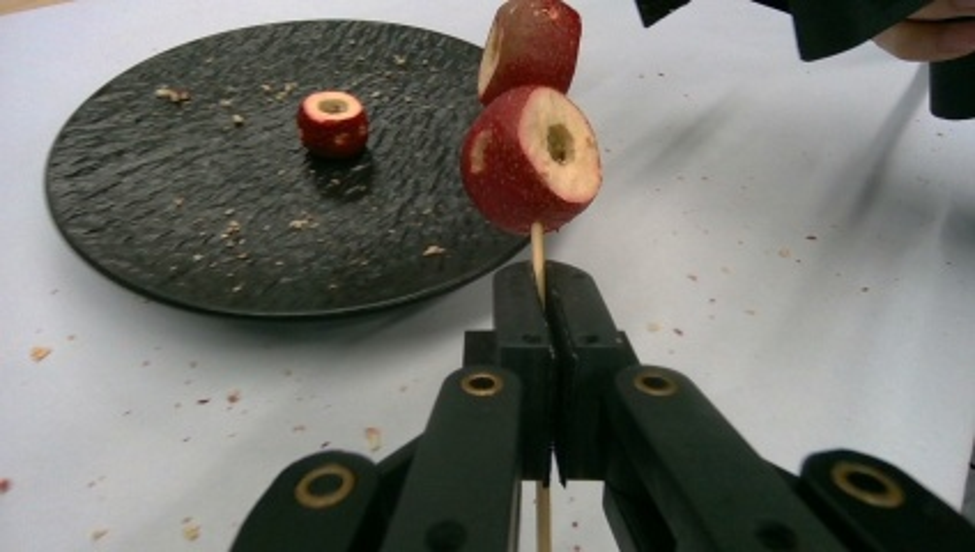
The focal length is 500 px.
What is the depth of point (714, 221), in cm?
23.2
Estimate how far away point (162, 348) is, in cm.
16.4
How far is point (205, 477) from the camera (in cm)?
13.9
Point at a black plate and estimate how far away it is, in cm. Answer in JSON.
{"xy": [235, 226], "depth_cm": 18.5}
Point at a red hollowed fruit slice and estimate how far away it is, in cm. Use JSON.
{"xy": [530, 155], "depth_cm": 8.2}
